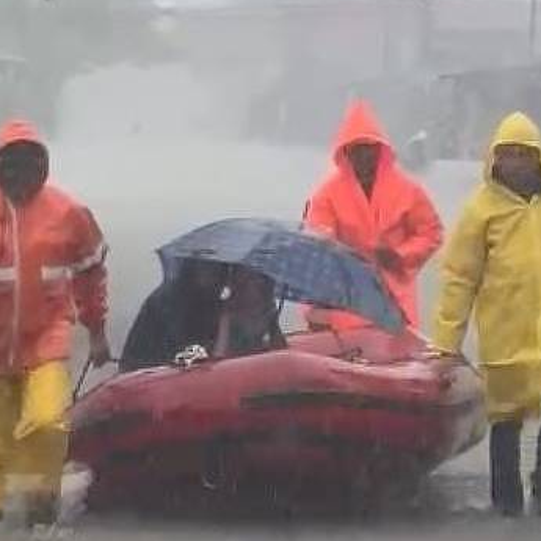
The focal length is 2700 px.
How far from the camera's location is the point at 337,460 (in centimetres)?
1057

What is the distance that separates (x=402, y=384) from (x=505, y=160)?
3.33 feet

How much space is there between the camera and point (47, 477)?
414 inches

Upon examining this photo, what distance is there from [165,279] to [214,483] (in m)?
1.33

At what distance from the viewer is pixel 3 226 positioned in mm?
10501

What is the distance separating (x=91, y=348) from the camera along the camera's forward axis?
35.7 feet

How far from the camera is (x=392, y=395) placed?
34.6ft

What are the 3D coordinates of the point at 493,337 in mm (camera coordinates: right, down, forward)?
(897, 272, 10851)

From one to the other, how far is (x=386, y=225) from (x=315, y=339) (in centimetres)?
130

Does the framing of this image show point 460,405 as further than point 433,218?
No

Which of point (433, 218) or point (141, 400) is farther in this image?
point (433, 218)

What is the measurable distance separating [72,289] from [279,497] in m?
1.28

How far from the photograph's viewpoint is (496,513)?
1101cm

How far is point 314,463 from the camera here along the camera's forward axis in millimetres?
10588

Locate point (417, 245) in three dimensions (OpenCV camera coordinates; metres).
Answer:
(0.72, -0.12, 13.11)

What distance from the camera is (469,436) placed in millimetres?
11233

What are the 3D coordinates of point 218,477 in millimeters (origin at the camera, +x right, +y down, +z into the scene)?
(-204, 818, 10681)

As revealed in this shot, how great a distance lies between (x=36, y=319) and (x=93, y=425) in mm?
645

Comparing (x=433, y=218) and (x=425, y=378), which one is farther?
(x=433, y=218)

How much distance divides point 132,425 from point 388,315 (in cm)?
170

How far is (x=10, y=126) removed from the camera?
10.7 meters
